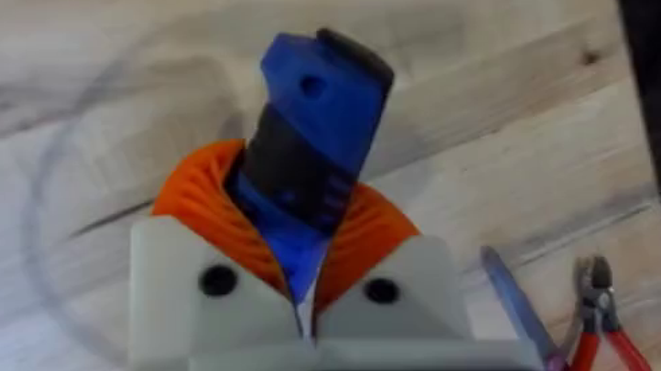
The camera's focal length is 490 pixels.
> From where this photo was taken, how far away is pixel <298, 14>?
About 27.6 centimetres
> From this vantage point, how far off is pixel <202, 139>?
About 27.2 centimetres
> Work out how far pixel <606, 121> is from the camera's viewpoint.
About 34.8 centimetres
